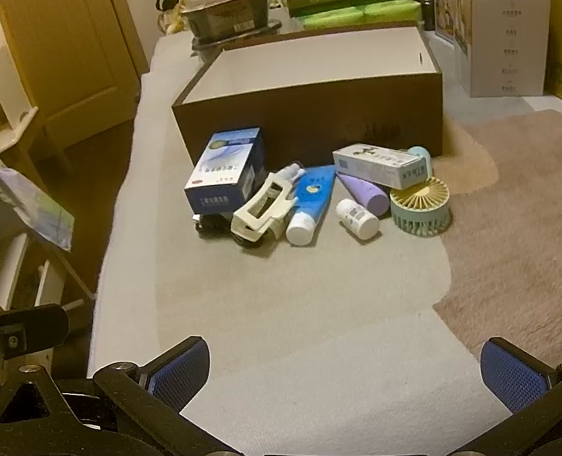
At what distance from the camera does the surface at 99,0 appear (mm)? The surface at 99,0 has a depth from the camera of 1699 mm.
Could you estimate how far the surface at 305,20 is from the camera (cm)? Measured from the camera, the surface at 305,20 is 80.1 cm away.
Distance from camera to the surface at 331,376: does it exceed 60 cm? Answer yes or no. no
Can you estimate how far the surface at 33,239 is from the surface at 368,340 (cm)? Going straight from the surface at 368,340 to the surface at 33,239 covers 89.9 cm.
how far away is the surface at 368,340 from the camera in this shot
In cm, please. Measured from the camera, the surface at 368,340 is 34.6 cm away.
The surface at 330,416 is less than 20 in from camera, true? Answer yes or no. yes
